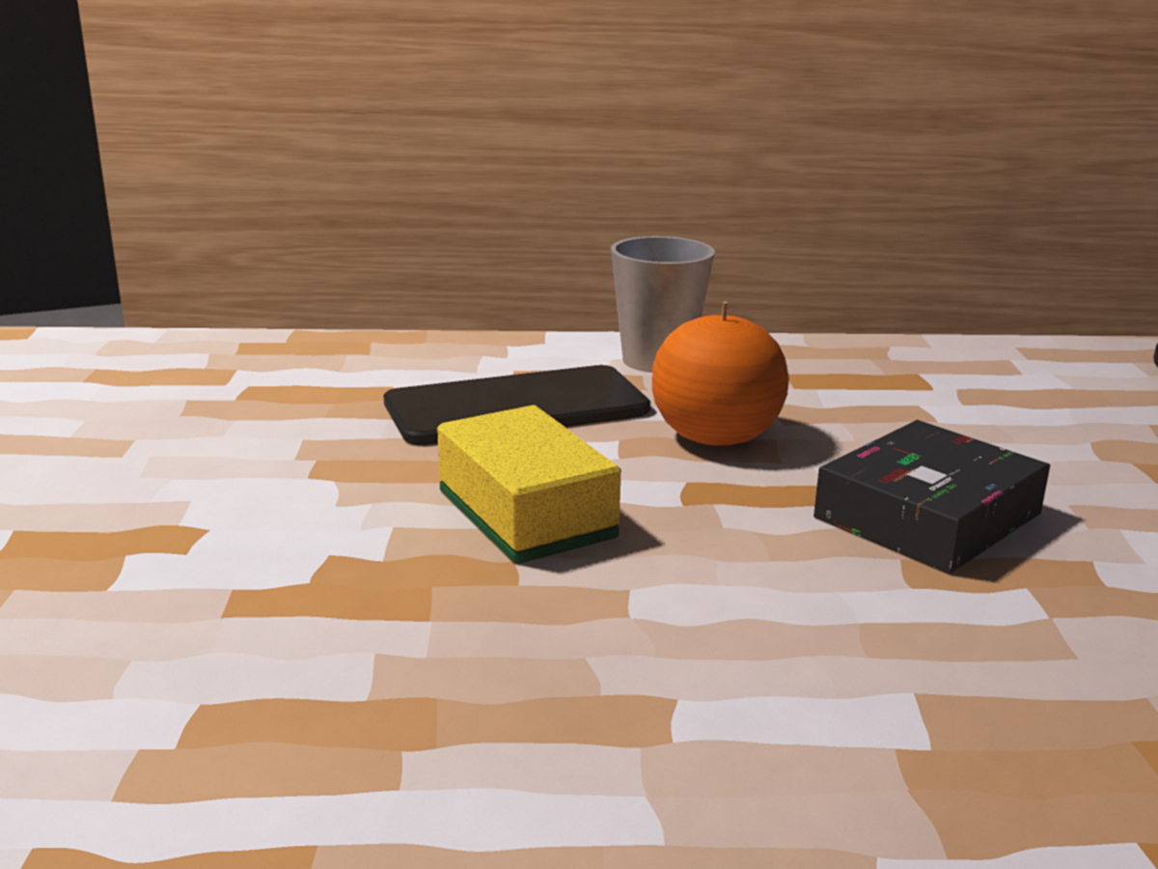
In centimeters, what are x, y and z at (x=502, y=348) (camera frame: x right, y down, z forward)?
(-5.2, -5.9, 80.9)

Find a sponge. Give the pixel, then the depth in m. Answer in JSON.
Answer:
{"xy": [529, 483], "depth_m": 0.534}

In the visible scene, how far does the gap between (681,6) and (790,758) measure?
2.600 feet

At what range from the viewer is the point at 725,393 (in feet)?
2.05

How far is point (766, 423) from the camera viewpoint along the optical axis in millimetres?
646

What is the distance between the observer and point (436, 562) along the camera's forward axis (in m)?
0.54

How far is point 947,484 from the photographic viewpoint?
1.843 ft

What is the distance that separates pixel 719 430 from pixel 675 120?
529 mm

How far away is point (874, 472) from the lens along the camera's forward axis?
0.57 meters

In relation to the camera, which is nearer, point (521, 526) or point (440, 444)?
point (521, 526)

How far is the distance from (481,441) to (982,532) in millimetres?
239

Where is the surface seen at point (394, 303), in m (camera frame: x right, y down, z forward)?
(-0.178, -0.126, 1.148)

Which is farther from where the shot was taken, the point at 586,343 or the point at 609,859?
the point at 586,343

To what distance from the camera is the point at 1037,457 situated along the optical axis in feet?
2.17

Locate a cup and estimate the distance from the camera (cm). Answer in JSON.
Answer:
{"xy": [657, 292], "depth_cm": 74.0}

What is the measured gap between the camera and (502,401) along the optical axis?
2.297ft

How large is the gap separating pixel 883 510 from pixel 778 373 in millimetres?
112

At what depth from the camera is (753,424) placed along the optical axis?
0.64 m

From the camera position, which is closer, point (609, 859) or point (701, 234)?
point (609, 859)
